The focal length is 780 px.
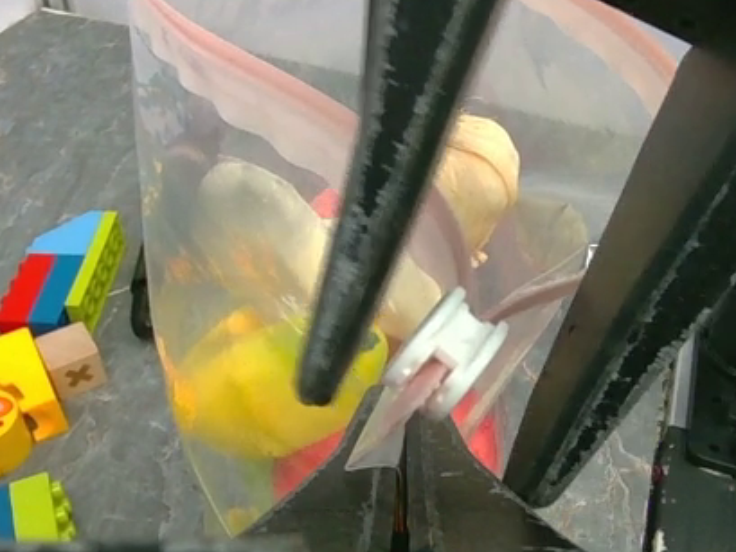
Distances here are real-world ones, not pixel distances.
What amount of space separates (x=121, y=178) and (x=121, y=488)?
0.973 ft

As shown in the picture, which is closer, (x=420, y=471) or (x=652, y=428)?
(x=420, y=471)

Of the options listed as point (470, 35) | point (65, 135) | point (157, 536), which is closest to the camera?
point (470, 35)

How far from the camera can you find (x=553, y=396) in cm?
9.3

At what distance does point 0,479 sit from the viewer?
44.3 cm

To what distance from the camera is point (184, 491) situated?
1.441 ft

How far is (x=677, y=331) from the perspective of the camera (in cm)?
8.0

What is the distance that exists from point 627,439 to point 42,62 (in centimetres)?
65.7

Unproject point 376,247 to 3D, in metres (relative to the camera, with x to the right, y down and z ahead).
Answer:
(0.001, -0.003, 0.085)

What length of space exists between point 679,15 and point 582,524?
14.46 inches

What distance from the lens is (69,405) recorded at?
0.483m

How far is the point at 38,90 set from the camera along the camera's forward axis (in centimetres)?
75.0

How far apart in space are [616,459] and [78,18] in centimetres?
72.2

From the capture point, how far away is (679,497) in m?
0.440

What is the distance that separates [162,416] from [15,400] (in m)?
0.082

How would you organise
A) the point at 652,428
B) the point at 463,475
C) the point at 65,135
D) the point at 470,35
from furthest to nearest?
the point at 65,135, the point at 652,428, the point at 463,475, the point at 470,35

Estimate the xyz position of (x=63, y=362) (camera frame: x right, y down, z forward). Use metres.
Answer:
(-0.179, 0.051, 0.469)

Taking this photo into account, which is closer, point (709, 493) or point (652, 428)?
point (709, 493)

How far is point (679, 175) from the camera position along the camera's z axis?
0.270ft

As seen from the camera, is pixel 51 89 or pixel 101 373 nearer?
pixel 101 373

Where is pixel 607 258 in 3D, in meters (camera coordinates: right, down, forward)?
(0.030, -0.002, 0.095)

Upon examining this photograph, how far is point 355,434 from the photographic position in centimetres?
11.2
